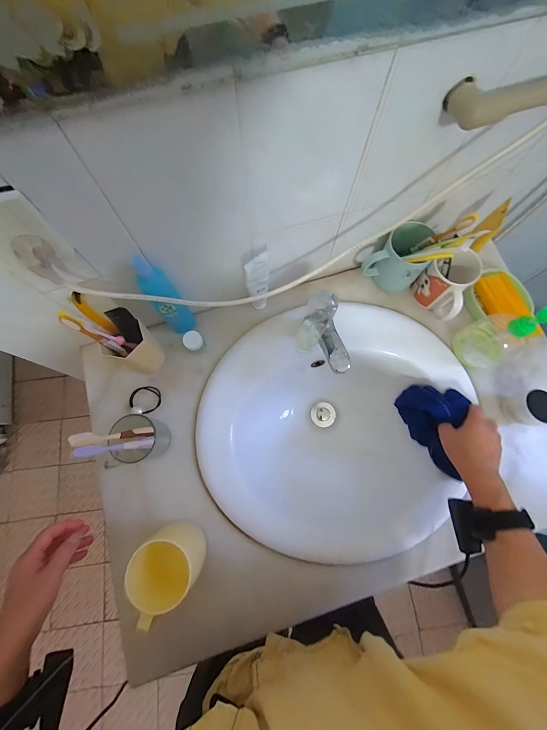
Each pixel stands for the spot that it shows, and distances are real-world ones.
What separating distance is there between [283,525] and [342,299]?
0.45m

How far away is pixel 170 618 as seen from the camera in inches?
17.75

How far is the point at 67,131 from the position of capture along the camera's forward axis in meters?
0.25

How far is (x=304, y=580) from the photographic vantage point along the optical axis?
490 mm

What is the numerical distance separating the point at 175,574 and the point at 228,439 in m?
0.21

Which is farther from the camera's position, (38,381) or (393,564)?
(38,381)

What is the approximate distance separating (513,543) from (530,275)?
1190mm

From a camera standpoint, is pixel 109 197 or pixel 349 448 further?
pixel 349 448

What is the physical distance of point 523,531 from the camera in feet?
1.18

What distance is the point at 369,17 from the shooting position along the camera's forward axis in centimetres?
23.5

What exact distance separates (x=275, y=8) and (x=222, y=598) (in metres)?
0.69

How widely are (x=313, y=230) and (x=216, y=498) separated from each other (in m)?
0.48

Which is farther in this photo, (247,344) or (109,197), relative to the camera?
(247,344)

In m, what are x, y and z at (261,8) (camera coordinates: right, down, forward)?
(-0.009, -0.256, 0.211)

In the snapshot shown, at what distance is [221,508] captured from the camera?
1.658 feet

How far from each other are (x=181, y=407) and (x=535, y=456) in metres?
0.66

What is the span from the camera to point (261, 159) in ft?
1.10

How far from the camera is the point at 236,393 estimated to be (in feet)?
1.80

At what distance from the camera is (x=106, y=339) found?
0.46 metres

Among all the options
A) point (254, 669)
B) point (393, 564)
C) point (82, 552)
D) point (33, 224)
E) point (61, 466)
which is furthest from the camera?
point (61, 466)

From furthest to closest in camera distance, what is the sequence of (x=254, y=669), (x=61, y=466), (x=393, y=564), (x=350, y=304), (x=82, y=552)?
(x=61, y=466) → (x=350, y=304) → (x=393, y=564) → (x=82, y=552) → (x=254, y=669)

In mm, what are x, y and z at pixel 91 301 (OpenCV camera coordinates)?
(-256, -89, 412)

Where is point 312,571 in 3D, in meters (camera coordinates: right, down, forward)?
(0.066, 0.347, 0.493)
